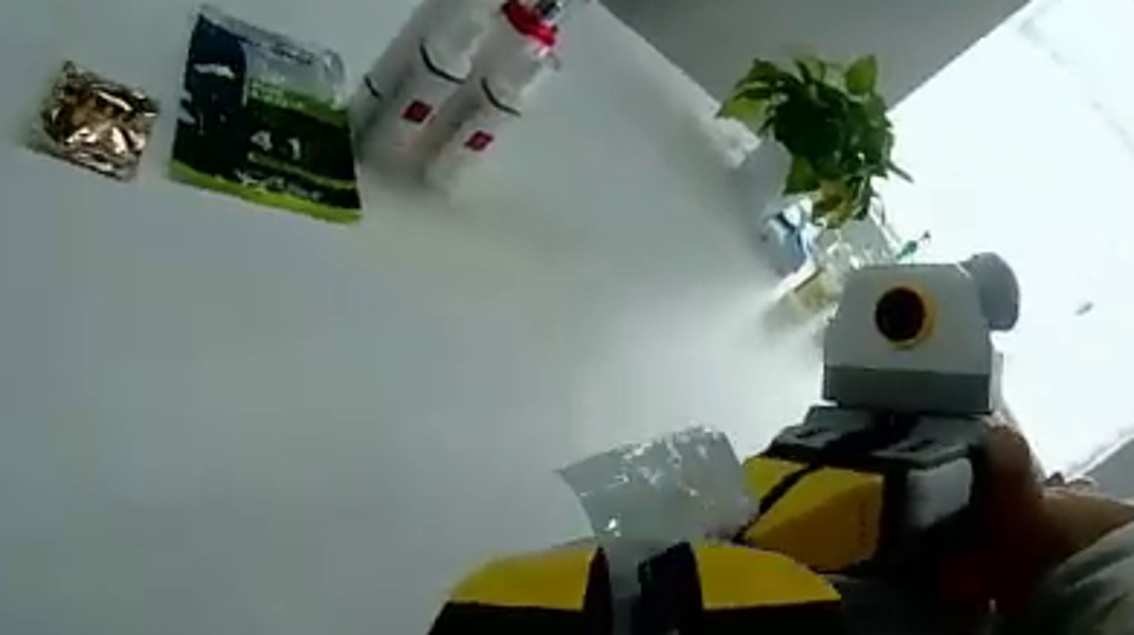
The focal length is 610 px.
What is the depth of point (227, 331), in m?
0.217
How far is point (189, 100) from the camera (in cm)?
25.8
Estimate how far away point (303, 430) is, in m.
0.221
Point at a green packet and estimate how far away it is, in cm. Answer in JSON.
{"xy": [265, 129], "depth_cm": 29.6}
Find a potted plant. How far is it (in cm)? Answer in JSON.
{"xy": [819, 108], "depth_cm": 110.0}
